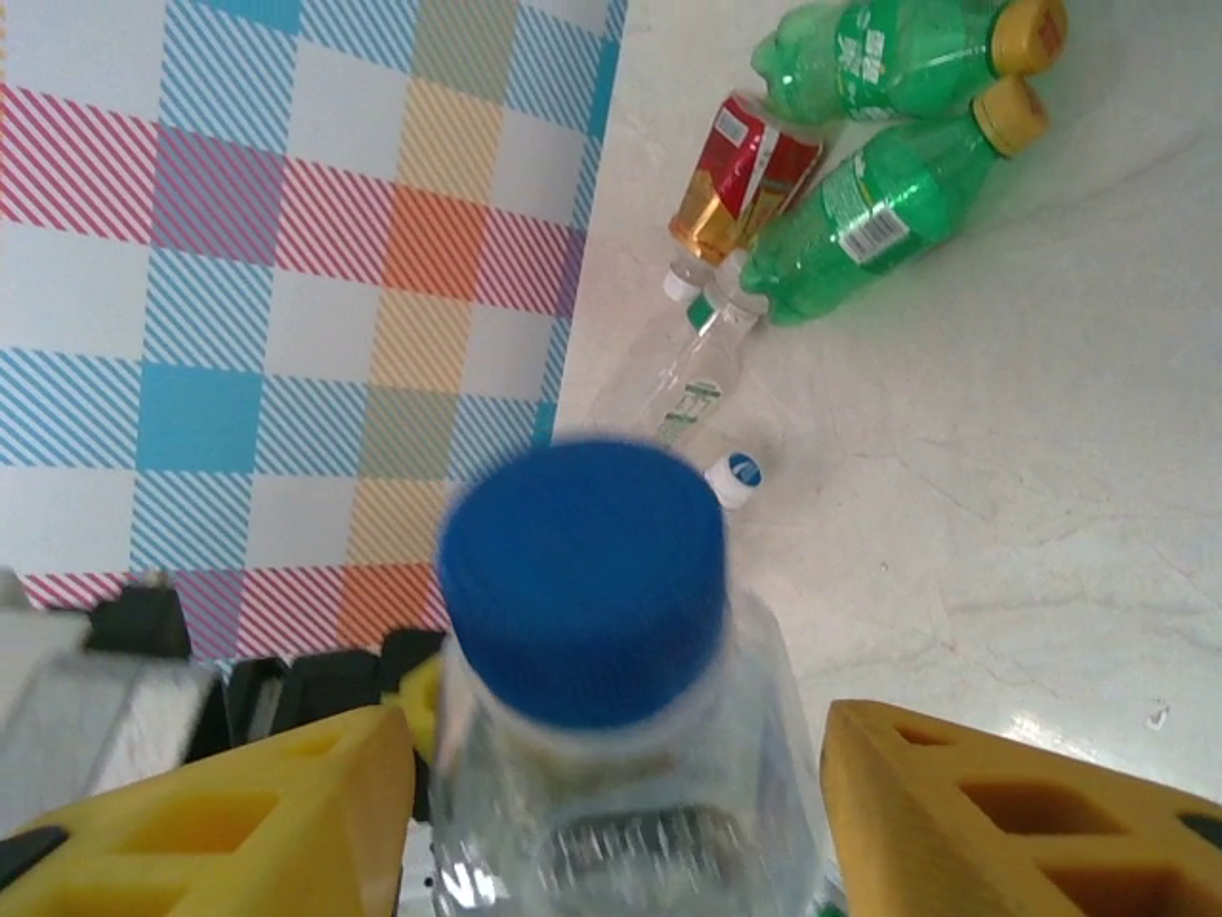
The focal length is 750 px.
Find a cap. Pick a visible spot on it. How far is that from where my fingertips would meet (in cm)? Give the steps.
Where the fingertips would meet: at (614, 744), depth ≈ 9.3 cm
Cap: at (1012, 115), depth ≈ 31.6 cm
Ahead = object depth − fingertip depth = 31.6 − 9.3 = 22.3 cm
Right of the fingertips ≈ 17.3 cm
Down from the fingertips ≈ -18.2 cm
Distance = √(ahead² + right² + down²) = √(22.3² + 17.3² + (-18.2)²) = 33.6 cm
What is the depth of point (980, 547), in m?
0.36
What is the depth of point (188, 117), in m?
0.54
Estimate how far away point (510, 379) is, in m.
0.74
